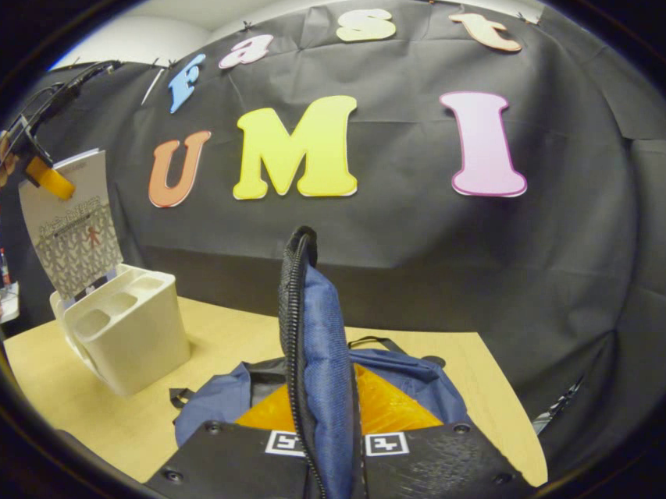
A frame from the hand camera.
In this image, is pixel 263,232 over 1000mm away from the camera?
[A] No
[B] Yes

[A]

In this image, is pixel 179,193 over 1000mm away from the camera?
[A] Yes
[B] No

[B]

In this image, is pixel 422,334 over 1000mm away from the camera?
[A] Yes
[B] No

[B]

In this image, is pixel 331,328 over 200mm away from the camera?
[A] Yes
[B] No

[B]

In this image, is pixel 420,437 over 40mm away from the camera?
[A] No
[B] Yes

[B]

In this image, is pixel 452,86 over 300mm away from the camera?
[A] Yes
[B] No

[A]

